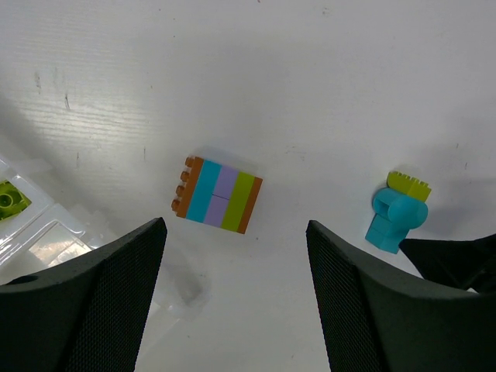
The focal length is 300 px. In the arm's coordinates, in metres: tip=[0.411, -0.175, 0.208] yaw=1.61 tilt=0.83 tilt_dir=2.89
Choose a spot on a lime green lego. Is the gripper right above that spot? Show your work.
Lime green lego: pixel (405, 184)
Spot straight below the gripper: (192, 190)
Error right in the picture ≈ 0.269 m
Error up in the picture ≈ 0.002 m
Picture right, in the arm's axes = (cos(yaw), sin(yaw)) = (cos(1.61), sin(1.61)) = (-0.039, 0.999)
Picture up, in the arm's axes = (-sin(yaw), cos(yaw)) = (-0.999, -0.039)
Move = error right × picture right + error up × picture up = 0.269 × (-0.039, 0.999) + 0.002 × (-0.999, -0.039) = (-0.012, 0.269) m
New position = tip + move = (0.411, -0.175) + (-0.012, 0.269) = (0.399, 0.094) m
Distance to move = √((-0.012)² + 0.269²) = 0.269 m
Lined up (within 0.02 m)? 0.269 ≥ 0.02, so no
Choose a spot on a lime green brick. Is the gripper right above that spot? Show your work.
Lime green brick: pixel (240, 195)
Spot straight below the gripper: (192, 190)
Error right in the picture ≈ 0.051 m
Error up in the picture ≈ -0.007 m
Picture right, in the arm's axes = (cos(yaw), sin(yaw)) = (cos(1.61), sin(1.61)) = (-0.039, 0.999)
Picture up, in the arm's axes = (-sin(yaw), cos(yaw)) = (-0.999, -0.039)
Move = error right × picture right + error up × picture up = 0.051 × (-0.039, 0.999) + (-0.007) × (-0.999, -0.039) = (0.005, 0.051) m
New position = tip + move = (0.411, -0.175) + (0.005, 0.051) = (0.416, -0.124) m
Distance to move = √(0.005² + 0.051²) = 0.051 m
Lined up (within 0.02 m)? 0.051 ≥ 0.02, so no
